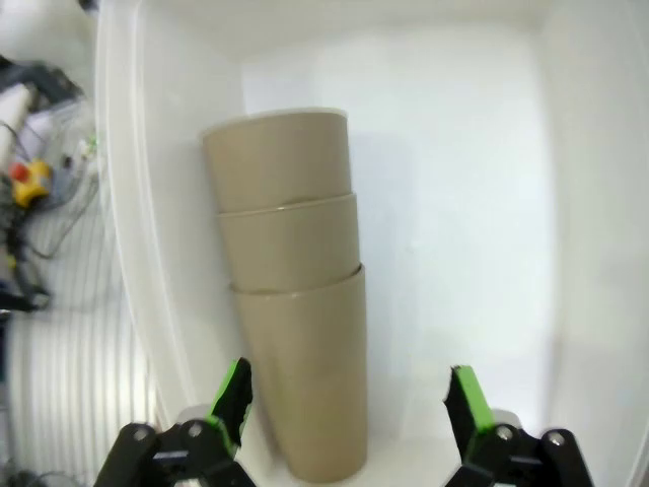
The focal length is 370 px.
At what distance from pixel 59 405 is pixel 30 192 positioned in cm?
42.0

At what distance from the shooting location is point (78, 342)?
1.695 feet

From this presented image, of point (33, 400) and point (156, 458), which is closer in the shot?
point (156, 458)

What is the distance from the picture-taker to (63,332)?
52.4 cm

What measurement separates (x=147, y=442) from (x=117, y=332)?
1.766 ft

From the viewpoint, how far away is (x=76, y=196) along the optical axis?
1.938 ft

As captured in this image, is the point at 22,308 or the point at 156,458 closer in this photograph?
the point at 156,458

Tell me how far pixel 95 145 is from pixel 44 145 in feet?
0.849

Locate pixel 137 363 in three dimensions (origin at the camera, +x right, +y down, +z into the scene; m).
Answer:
(-0.302, 0.173, 0.502)

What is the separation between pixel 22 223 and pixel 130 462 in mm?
813

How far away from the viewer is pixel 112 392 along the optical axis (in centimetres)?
49.0

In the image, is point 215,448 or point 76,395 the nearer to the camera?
point 215,448

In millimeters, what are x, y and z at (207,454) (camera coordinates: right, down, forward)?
(-32, 52, 82)

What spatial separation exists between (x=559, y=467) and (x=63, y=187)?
0.815 metres

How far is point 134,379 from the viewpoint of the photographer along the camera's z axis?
0.494m

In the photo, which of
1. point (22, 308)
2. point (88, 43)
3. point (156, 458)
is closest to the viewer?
point (156, 458)

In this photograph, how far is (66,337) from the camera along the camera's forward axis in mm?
521

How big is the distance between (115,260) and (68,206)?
0.601ft

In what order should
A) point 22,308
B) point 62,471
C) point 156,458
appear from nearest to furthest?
1. point 156,458
2. point 62,471
3. point 22,308

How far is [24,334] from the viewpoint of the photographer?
525 mm

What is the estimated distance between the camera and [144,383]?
0.492 m

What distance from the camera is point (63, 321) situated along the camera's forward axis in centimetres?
53.0

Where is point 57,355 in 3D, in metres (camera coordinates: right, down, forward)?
(-0.489, 0.184, 0.510)
